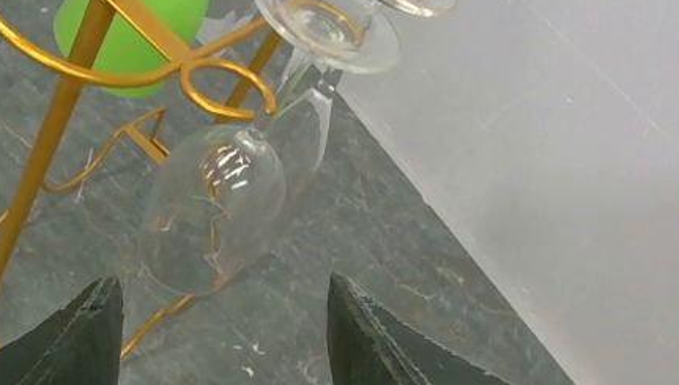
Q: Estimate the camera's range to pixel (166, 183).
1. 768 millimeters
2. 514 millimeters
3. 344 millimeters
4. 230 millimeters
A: 3.
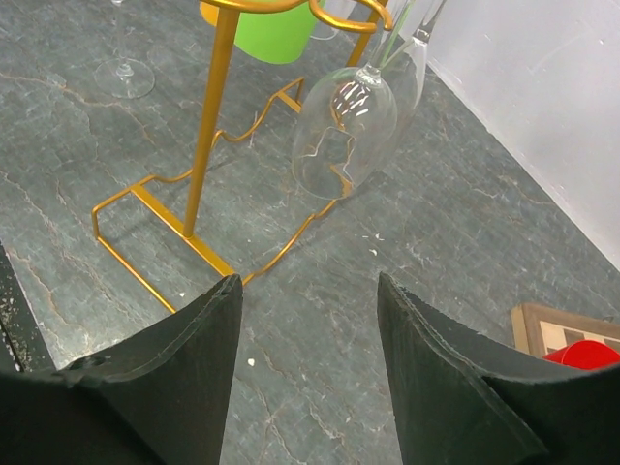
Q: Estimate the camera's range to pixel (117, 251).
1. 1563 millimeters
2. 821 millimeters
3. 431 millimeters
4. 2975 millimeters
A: 3.
